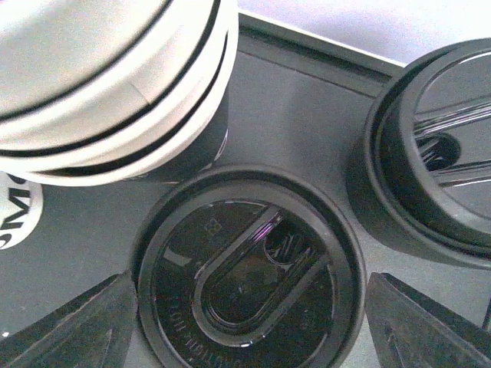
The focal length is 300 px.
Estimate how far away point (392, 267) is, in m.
0.18
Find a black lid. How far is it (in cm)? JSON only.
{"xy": [435, 138], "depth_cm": 11.2}
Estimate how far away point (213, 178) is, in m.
0.11
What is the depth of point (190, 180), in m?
0.11
